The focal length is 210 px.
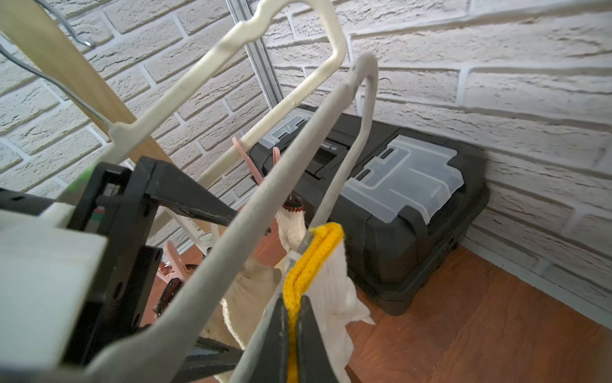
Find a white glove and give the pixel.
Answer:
[331, 281]

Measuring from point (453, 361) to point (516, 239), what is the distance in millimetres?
173

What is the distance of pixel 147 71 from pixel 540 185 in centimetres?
67.9

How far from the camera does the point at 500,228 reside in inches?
11.81

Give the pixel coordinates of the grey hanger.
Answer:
(255, 220)

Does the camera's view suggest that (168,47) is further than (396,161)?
Yes

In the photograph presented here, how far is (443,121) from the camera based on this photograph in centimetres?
28.0

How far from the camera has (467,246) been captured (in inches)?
14.24

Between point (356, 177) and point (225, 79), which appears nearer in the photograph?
point (356, 177)

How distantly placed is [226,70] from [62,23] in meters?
0.295

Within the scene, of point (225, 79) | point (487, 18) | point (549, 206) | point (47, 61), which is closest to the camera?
point (47, 61)

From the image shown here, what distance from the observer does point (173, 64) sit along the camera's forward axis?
1.602 ft

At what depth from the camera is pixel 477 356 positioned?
0.882 ft

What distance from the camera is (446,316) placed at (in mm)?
304

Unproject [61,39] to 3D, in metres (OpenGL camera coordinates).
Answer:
(-0.170, 0.101, -0.156)

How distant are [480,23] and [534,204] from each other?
0.201 m

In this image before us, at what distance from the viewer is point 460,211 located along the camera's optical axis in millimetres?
268

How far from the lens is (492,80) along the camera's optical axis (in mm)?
220

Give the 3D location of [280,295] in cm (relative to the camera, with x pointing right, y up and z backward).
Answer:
(-0.7, -4.6, -9.8)
